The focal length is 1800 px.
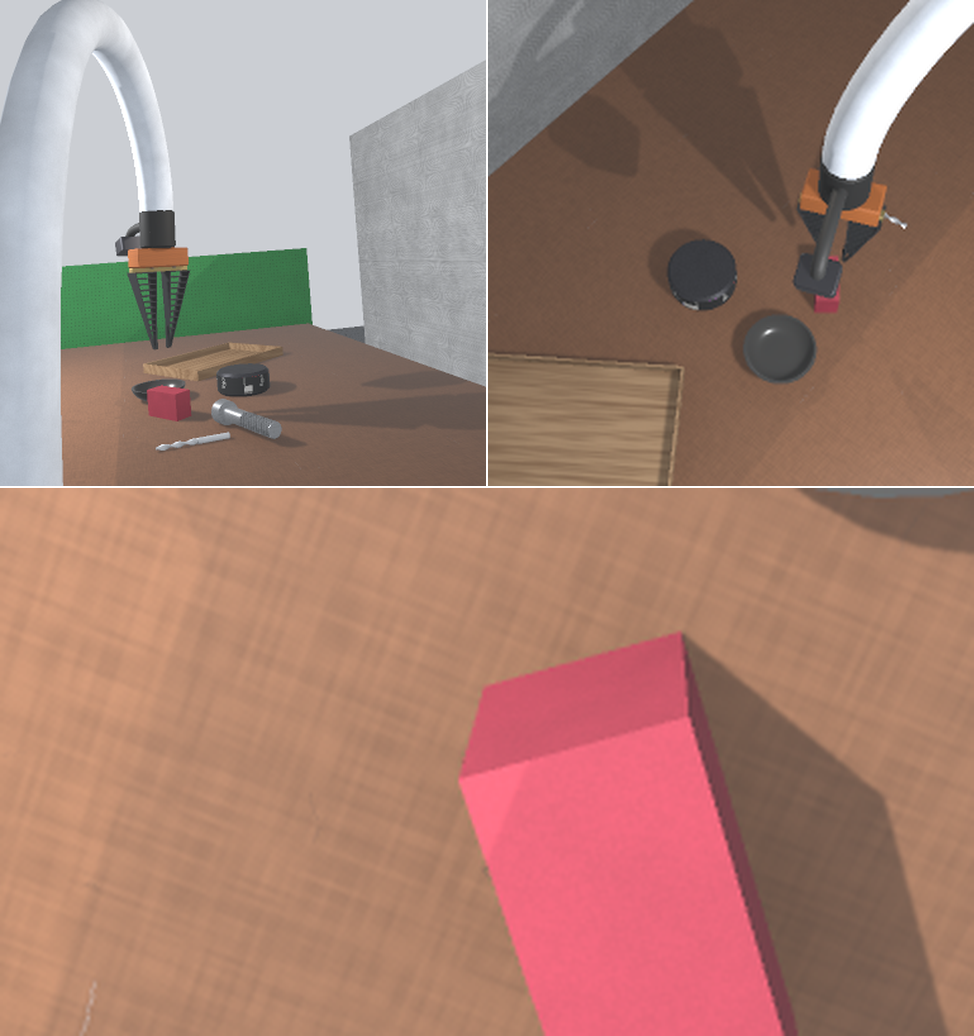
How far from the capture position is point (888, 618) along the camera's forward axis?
23.4 centimetres

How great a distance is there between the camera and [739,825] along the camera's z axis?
24.6 cm

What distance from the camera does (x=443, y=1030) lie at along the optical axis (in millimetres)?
260

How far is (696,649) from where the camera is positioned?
0.238 meters

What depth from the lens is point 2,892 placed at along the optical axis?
25.8 cm

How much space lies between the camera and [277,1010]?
0.261 metres
